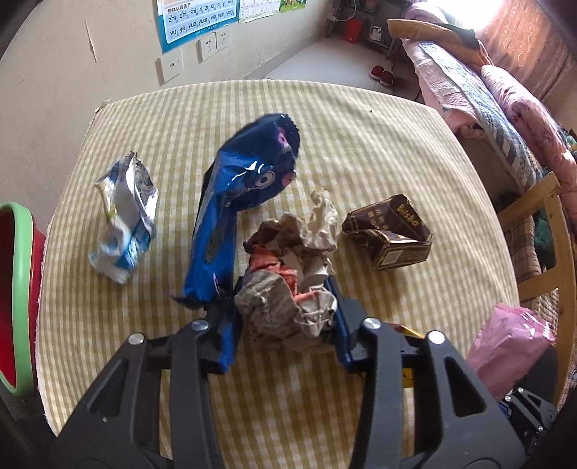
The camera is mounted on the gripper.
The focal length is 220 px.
Please report the distance between the lens and the crushed brown box at x=390, y=235. Give it in cm. Round it. Answer in JSON. -> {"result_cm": 13}
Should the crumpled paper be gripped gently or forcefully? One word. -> Gently
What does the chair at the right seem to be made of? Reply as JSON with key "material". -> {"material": "wood"}
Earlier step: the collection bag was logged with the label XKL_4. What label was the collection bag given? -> The collection bag was labelled XKL_4.
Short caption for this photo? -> Gripper picking up trash from a table
